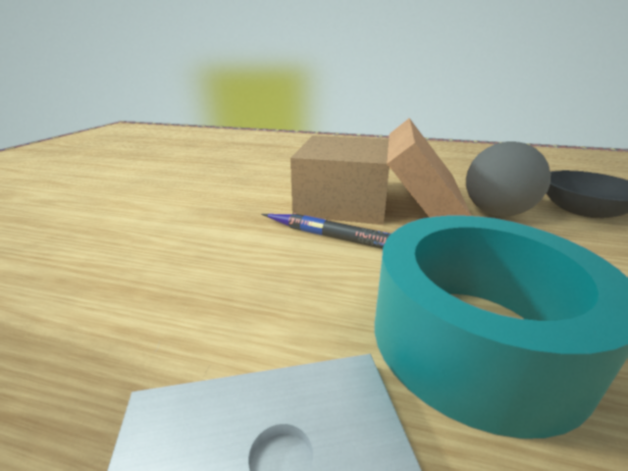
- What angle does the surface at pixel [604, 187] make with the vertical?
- 31°
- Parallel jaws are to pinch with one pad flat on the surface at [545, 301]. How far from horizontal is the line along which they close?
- 0°
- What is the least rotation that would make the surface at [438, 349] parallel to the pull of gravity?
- 0°
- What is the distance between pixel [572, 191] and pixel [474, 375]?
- 25.5cm
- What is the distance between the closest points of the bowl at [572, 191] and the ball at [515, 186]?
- 1.4cm
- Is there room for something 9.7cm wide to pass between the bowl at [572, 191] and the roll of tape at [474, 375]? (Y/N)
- Y
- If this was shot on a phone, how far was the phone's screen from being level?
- 61°
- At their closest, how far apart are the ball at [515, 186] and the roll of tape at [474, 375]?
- 9.6cm
